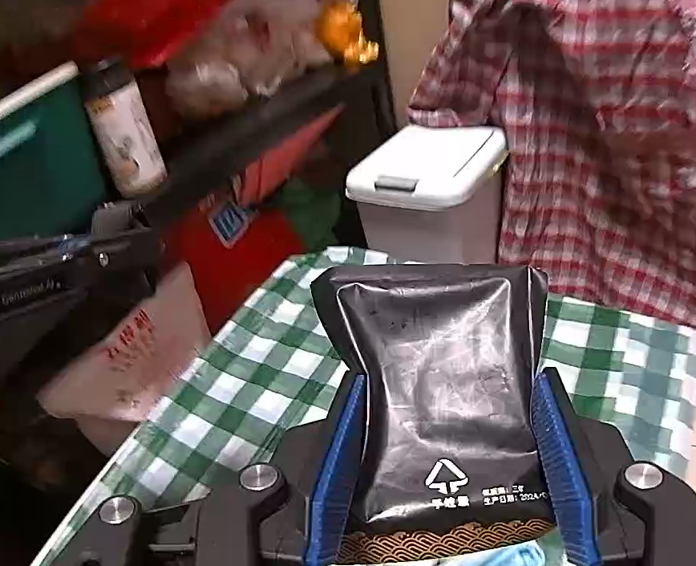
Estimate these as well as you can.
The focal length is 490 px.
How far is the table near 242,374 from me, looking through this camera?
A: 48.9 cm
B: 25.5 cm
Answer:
A
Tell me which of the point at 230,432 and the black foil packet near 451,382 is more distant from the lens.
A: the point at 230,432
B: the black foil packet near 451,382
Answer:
A
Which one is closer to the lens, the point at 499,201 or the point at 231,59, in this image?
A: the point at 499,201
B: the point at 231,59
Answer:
B
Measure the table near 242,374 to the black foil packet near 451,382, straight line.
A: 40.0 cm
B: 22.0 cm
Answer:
A
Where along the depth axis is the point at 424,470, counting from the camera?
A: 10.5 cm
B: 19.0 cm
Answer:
A
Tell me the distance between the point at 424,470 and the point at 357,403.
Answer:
2.2 cm.
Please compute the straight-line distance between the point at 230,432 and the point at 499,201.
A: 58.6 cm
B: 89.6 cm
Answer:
A
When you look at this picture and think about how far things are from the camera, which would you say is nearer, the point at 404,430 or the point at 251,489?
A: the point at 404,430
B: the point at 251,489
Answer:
B
